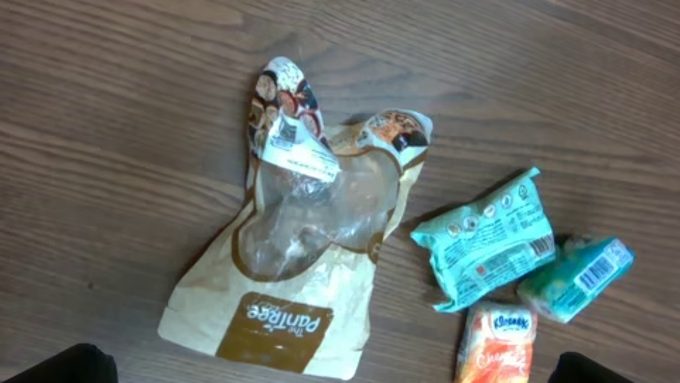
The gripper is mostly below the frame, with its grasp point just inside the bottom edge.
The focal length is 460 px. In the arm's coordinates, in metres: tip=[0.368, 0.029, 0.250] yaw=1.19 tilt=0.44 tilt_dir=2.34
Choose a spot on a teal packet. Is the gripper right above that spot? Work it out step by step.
Teal packet: at (488, 239)
Going straight down, the gripper lands at: (266, 242)
Offset right in the image ≈ 0.169 m
Offset up in the image ≈ -0.001 m
Image right, in the arm's axes = (cos(yaw), sin(yaw)) = (cos(1.19), sin(1.19)) = (0.372, 0.928)
Image up, in the arm's axes = (-sin(yaw), cos(yaw)) = (-0.928, 0.372)
Move = offset right × image right + offset up × image up = 0.169 × (0.372, 0.928) + (-0.001) × (-0.928, 0.372) = (0.064, 0.156) m
New position = tip + move = (0.368, 0.029) + (0.064, 0.156) = (0.432, 0.185) m
Distance to move = √(0.064² + 0.156²) = 0.169 m
Lined up (within 0.02 m)? 0.169 ≥ 0.02, so no
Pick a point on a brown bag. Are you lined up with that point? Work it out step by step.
Brown bag: at (272, 296)
Going straight down, the gripper lands at: (266, 242)
Offset right in the image ≈ 0.004 m
Offset up in the image ≈ -0.036 m
Image right, in the arm's axes = (cos(yaw), sin(yaw)) = (cos(1.19), sin(1.19)) = (0.372, 0.928)
Image up, in the arm's axes = (-sin(yaw), cos(yaw)) = (-0.928, 0.372)
Move = offset right × image right + offset up × image up = 0.004 × (0.372, 0.928) + (-0.036) × (-0.928, 0.372) = (0.035, -0.010) m
New position = tip + move = (0.368, 0.029) + (0.035, -0.010) = (0.403, 0.019) m
Distance to move = √(0.035² + (-0.010)²) = 0.036 m
Lined up (within 0.02 m)? 0.036 ≥ 0.02, so no
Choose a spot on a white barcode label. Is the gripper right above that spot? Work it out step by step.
White barcode label: at (601, 267)
Going straight down, the gripper lands at: (266, 242)
Offset right in the image ≈ 0.247 m
Offset up in the image ≈ -0.021 m
Image right, in the arm's axes = (cos(yaw), sin(yaw)) = (cos(1.19), sin(1.19)) = (0.372, 0.928)
Image up, in the arm's axes = (-sin(yaw), cos(yaw)) = (-0.928, 0.372)
Move = offset right × image right + offset up × image up = 0.247 × (0.372, 0.928) + (-0.021) × (-0.928, 0.372) = (0.111, 0.221) m
New position = tip + move = (0.368, 0.029) + (0.111, 0.221) = (0.479, 0.250) m
Distance to move = √(0.111² + 0.221²) = 0.247 m
Lined up (within 0.02 m)? 0.247 ≥ 0.02, so no
